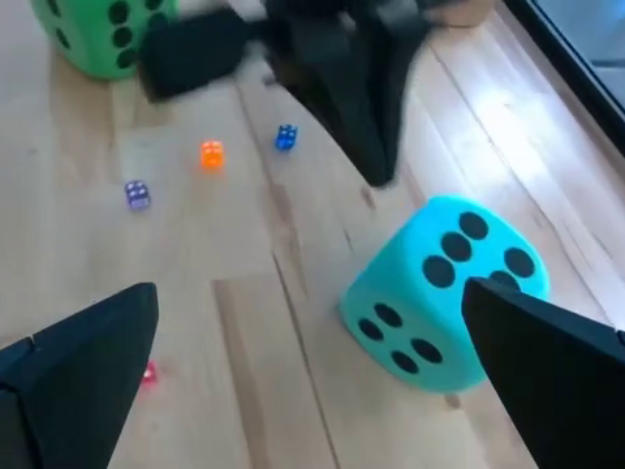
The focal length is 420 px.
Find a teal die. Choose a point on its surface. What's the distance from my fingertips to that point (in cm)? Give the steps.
Where the fingertips would meet: pixel (321, 305), depth: about 10.9 cm
Teal die: pixel (457, 242), depth: about 21.4 cm
Forward = object depth - fingertip depth = 21.4 - 10.9 = 10.5 cm
Right of the fingertips: about 7.9 cm
Down from the fingertips: about -1.3 cm
Straight-line distance = sqrt(forward^2 + right^2 + down^2) = sqrt(10.5^2 + 7.9^2 + (-1.3)^2) = 13.2 cm
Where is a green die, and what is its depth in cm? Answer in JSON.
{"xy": [95, 28], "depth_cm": 28.3}
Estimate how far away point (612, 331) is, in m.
0.08
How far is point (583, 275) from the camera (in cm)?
32.2
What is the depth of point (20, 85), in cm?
31.2
